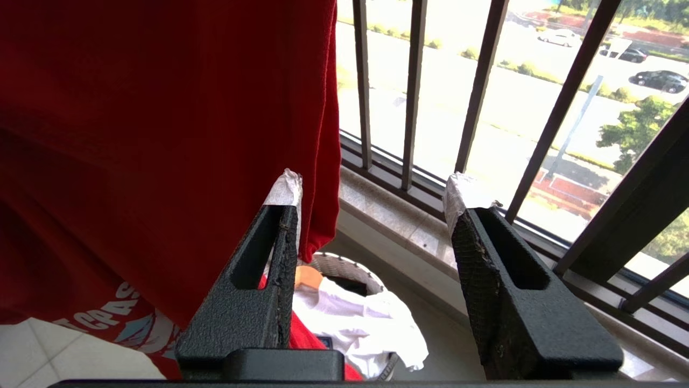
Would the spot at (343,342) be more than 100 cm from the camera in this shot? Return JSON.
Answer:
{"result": false}
